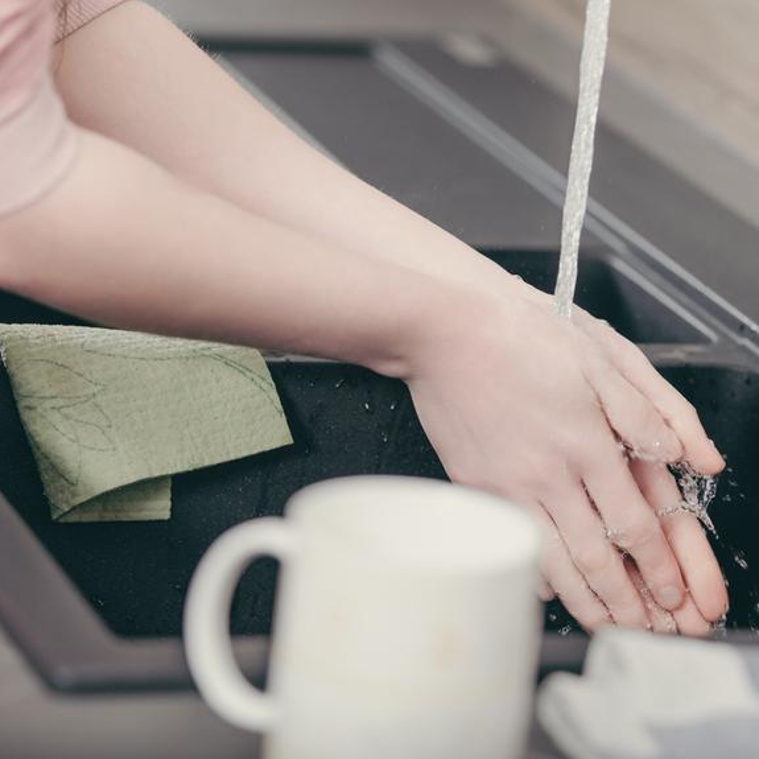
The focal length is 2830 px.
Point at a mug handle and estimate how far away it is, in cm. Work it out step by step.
Position in the image: (217, 621)
Edges: (221, 716), (240, 524)
Size in the image = √((240 - 221)² + (716 - 524)²) = 193 px
True size ≈ 6.0 cm
Distance from the camera = focal length × true size / size in the image = 2830 × 6.0 / 193 = 88.0 cm
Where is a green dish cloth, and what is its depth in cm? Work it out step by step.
Position in the image: (131, 412)
Edges: (17, 403), (287, 427)
Size in the image = √((287 - 17)² + (427 - 403)²) = 271 px
True size ≈ 11.9 cm
Distance from the camera = focal length × true size / size in the image = 2830 × 11.9 / 271 = 124.3 cm
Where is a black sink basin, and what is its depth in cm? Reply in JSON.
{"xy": [376, 428], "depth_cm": 130.3}
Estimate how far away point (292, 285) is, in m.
1.067
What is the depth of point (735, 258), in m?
1.420
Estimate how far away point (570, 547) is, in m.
1.174
